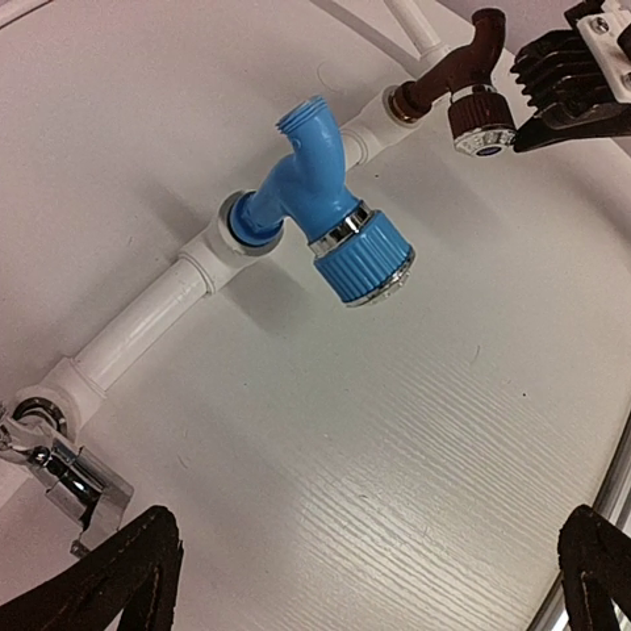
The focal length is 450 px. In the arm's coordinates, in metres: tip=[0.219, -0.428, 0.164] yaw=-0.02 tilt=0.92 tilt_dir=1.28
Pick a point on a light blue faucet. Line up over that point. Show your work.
Light blue faucet: at (363, 257)
Spot straight below the gripper: (281, 512)
Error right in the picture ~ 0.012 m
Error up in the picture ~ 0.102 m
Picture right, in the arm's axes = (cos(yaw), sin(yaw)) = (cos(-0.02), sin(-0.02)) = (1.000, -0.020)
Picture up, in the arm's axes = (-sin(yaw), cos(yaw)) = (0.020, 1.000)
Move = error right * picture right + error up * picture up = 0.012 * (1.000, -0.020) + 0.102 * (0.020, 1.000) = (0.014, 0.102) m
Target = tip + move = (0.219, -0.428) + (0.014, 0.102) = (0.233, -0.326) m
Distance to move = sqrt(0.014**2 + 0.102**2) = 0.103 m
Lined up already (within 0.02 m)? 0.103 >= 0.02, so no
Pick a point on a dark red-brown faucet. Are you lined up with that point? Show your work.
Dark red-brown faucet: at (483, 128)
Spot straight below the gripper: (281, 512)
Error right in the picture ~ 0.078 m
Error up in the picture ~ 0.199 m
Picture right, in the arm's axes = (cos(yaw), sin(yaw)) = (cos(-0.02), sin(-0.02)) = (1.000, -0.020)
Picture up, in the arm's axes = (-sin(yaw), cos(yaw)) = (0.020, 1.000)
Move = error right * picture right + error up * picture up = 0.078 * (1.000, -0.020) + 0.199 * (0.020, 1.000) = (0.082, 0.197) m
Target = tip + move = (0.219, -0.428) + (0.082, 0.197) = (0.301, -0.231) m
Distance to move = sqrt(0.082**2 + 0.197**2) = 0.213 m
Lined up (within 0.02 m)? 0.213 >= 0.02, so no
